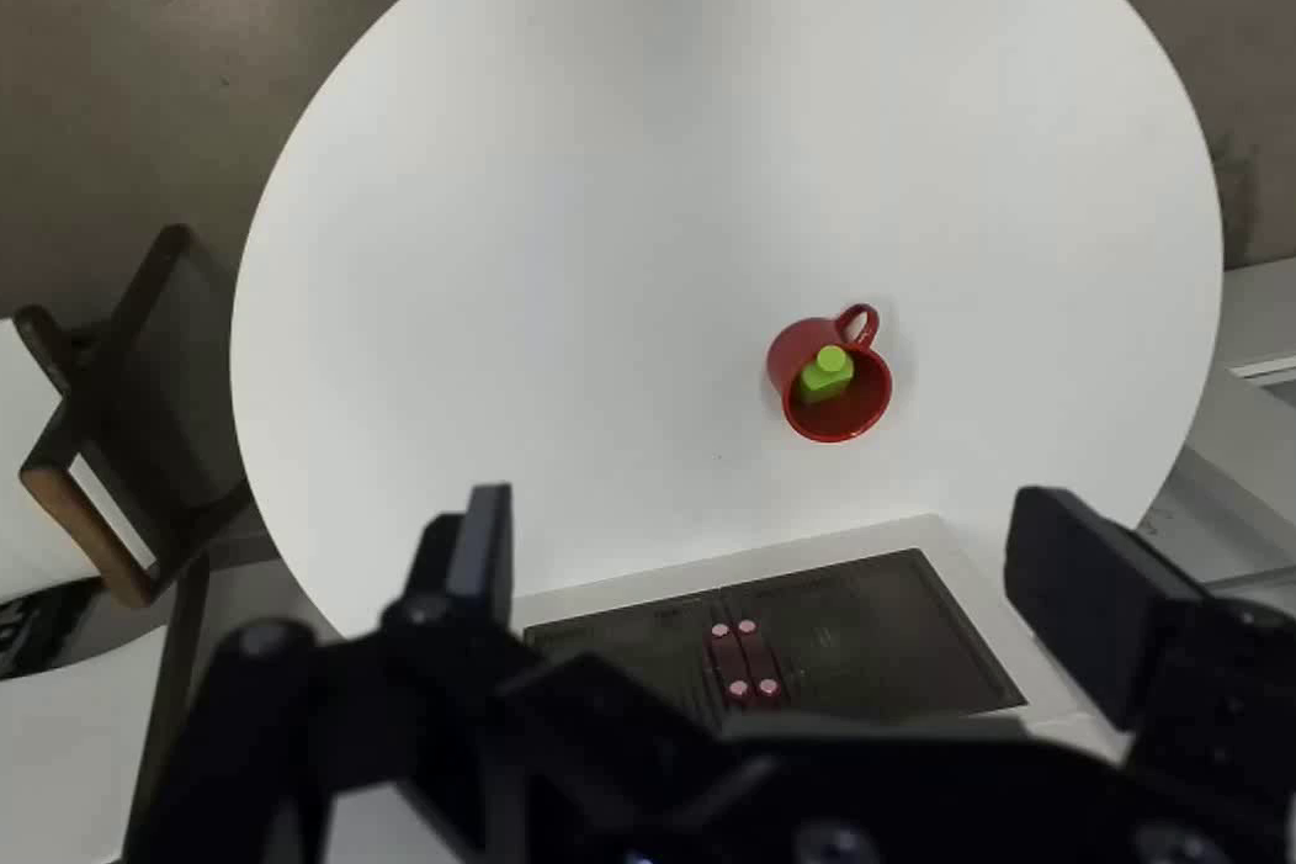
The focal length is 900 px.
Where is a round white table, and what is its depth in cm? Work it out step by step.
Location: (535, 286)
Edge pixels: (233, 319), (1218, 230)
Size in pixels = sqrt((1218 - 233)**2 + (319 - 230)**2) = 989 px
Actual size ~ 86.2 cm
Distance from the camera = focal length * actual size / size in pixels = 900 * 86.2 / 989 = 78.4 cm
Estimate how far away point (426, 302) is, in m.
0.784
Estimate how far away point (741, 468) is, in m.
0.873
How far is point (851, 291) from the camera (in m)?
0.797
